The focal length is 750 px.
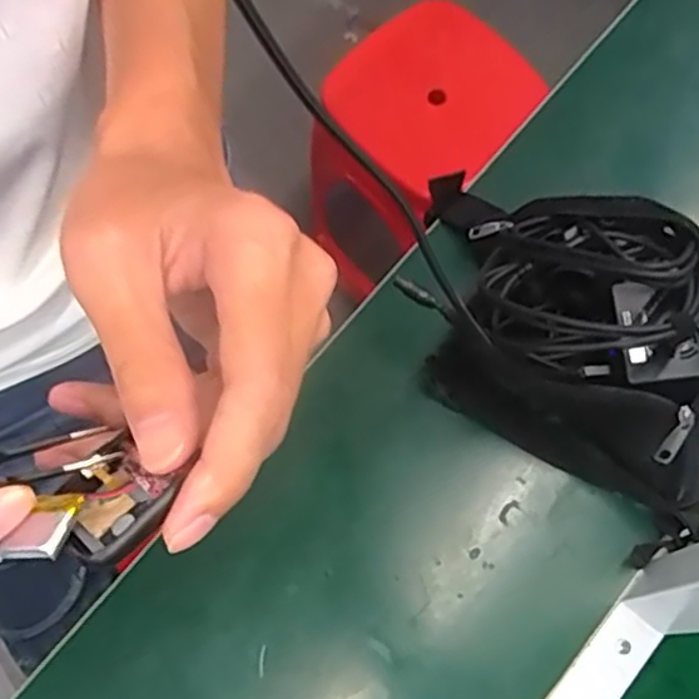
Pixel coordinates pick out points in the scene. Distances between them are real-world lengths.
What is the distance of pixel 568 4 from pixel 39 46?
1569 millimetres

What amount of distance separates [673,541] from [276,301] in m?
0.41

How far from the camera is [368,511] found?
21.66 inches

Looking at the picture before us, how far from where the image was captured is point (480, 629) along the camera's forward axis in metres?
0.51

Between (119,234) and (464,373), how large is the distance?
15.08 inches

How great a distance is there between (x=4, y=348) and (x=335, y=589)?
26.5 centimetres

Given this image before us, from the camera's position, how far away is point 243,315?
21.0cm

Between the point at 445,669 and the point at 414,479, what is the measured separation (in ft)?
0.47

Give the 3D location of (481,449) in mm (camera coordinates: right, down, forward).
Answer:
(105, 82, 560)

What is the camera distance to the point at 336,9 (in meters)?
1.60

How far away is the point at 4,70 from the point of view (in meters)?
0.34

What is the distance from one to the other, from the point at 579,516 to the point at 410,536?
13.0cm

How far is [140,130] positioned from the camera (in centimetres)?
28.1

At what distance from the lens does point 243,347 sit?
0.21m

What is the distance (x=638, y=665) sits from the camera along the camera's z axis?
48.4 cm

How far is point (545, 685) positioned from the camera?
0.49 metres

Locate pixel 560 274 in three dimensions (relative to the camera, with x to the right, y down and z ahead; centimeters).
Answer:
(15.3, -4.6, 53.1)

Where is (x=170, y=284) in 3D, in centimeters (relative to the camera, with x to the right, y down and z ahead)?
(-5.0, -1.5, 23.4)
